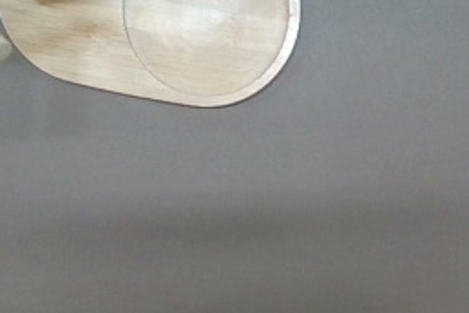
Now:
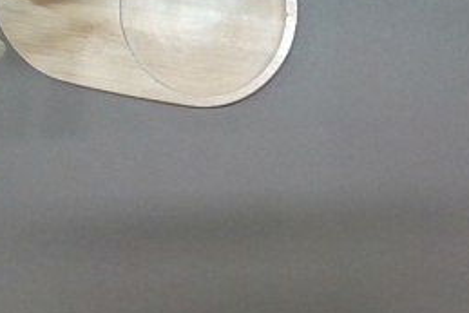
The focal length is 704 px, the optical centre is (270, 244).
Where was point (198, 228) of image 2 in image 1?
[200, 228]
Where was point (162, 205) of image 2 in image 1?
[164, 204]
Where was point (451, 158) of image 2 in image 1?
[453, 158]
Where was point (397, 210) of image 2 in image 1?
[399, 211]
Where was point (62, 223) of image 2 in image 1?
[64, 222]
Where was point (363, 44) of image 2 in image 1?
[365, 44]
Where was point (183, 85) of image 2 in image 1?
[186, 85]
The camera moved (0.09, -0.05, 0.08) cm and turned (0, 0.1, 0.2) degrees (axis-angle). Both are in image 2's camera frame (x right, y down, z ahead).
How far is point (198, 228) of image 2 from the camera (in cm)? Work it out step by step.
Same point in image 1: (200, 228)
Lens distortion: small
Without the rotation = (200, 228) rotated by (0, -0.1, -0.2) degrees = (199, 228)
Disparity in x = 199 - 198 = 1 px, too small to triangulate
Depth ≈ 54.6 cm
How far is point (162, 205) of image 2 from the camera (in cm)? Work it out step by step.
Same point in image 1: (164, 204)
Lens distortion: small
Without the rotation = (164, 204) rotated by (0, -0.1, -0.2) degrees = (163, 204)
Disparity in x = 163 - 162 = 1 px, too small to triangulate
Depth ≈ 54.2 cm
